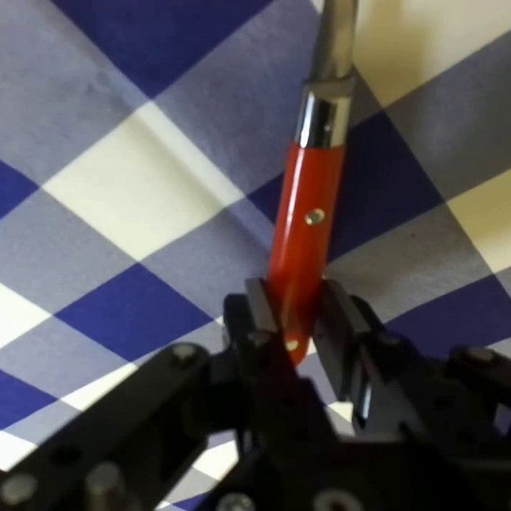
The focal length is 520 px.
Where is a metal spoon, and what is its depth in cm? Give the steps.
Location: (307, 191)
Opposite edges: (284, 174), (340, 184)
Size in the image = sqrt((340 - 284)^2 + (184 - 174)^2) = 57 px
Physical size: about 1.5 cm
Depth = focal length * physical size / size in the image = 520 * 1.5 / 57 = 13.7 cm
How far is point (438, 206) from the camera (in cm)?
16.5
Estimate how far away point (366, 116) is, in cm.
14.2
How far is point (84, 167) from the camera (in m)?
0.15
